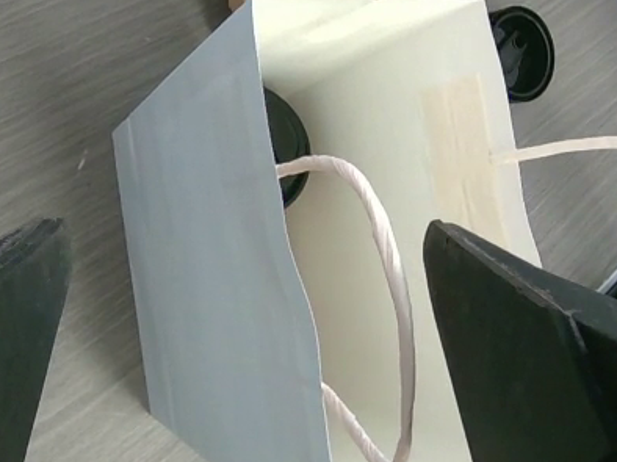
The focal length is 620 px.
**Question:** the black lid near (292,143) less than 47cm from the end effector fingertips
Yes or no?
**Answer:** Yes.

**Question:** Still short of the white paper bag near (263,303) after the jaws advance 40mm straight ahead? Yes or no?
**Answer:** No.

